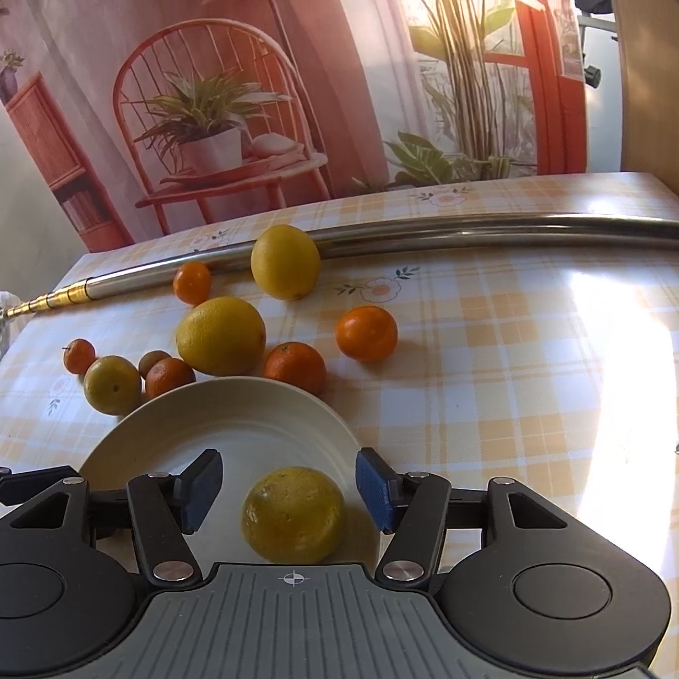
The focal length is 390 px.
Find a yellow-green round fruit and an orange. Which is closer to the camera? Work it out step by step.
Yellow-green round fruit: at (294, 510), depth ≈ 15.1 cm
Orange: at (366, 331), depth ≈ 22.8 cm
Compare the depths: 15.1 < 22.8
Answer: yellow-green round fruit
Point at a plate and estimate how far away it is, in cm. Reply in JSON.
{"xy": [265, 425], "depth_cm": 22.7}
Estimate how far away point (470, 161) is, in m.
0.567
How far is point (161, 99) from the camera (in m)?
0.613
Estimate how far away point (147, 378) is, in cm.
26.6
